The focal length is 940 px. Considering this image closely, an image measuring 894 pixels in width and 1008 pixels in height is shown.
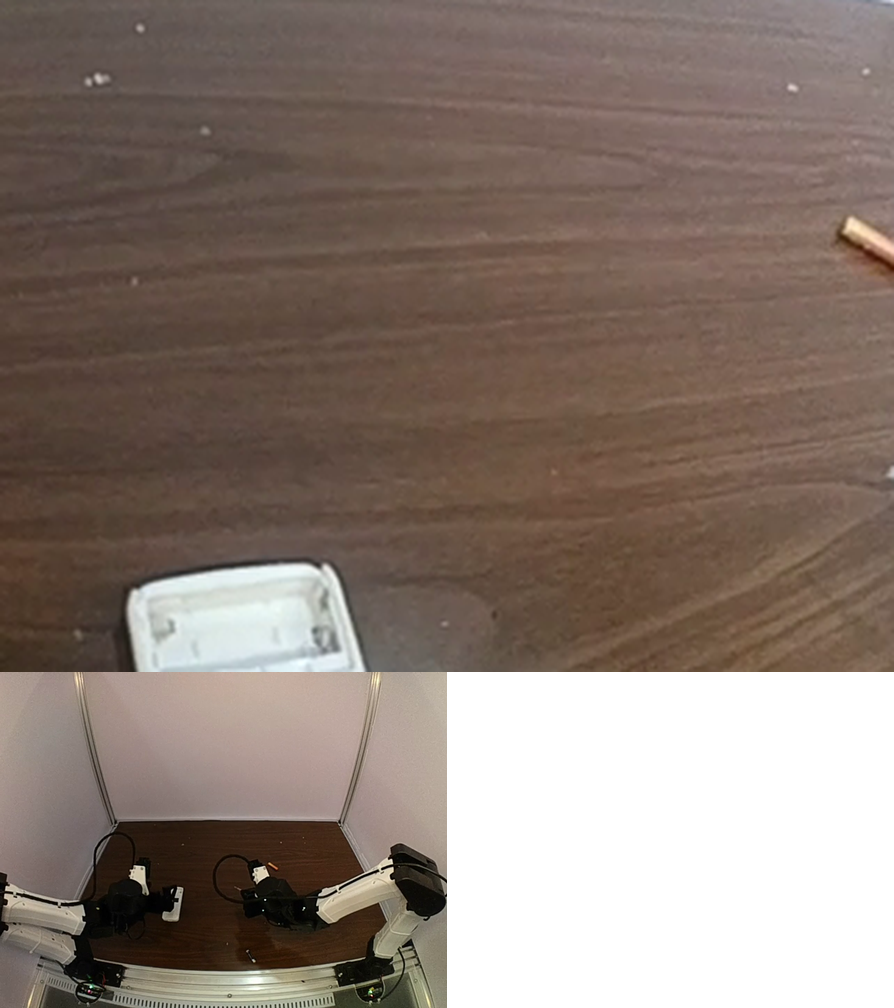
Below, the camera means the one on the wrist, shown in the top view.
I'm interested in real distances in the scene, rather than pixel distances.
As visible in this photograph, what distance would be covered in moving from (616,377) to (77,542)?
0.633 feet

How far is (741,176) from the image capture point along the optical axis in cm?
45.7

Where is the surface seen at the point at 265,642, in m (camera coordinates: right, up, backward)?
(-0.042, -0.074, -0.215)

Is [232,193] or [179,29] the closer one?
[232,193]

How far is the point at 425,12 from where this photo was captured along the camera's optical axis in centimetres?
48.3

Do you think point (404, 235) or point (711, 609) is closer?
point (711, 609)

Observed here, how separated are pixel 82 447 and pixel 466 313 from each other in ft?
0.471

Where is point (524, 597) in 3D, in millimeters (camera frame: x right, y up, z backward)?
(23, -75, -264)

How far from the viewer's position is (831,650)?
0.280m

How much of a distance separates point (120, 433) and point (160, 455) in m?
0.014

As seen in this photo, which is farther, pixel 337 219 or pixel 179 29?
pixel 179 29

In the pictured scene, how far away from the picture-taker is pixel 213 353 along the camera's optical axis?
0.291 metres

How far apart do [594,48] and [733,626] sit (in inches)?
13.37

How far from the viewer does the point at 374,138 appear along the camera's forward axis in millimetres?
391

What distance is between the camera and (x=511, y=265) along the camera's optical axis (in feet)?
1.180

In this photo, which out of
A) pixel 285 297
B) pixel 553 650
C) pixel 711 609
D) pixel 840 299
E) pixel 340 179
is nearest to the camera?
pixel 553 650

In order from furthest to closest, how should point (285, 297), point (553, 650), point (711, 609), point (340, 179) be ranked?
point (340, 179)
point (285, 297)
point (711, 609)
point (553, 650)

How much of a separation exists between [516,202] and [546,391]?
100 millimetres

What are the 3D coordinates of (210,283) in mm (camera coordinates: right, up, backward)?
(-80, 18, -311)

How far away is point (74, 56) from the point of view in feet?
1.235

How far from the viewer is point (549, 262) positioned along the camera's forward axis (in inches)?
14.48

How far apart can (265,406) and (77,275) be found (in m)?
0.081

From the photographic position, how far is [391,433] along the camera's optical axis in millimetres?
290
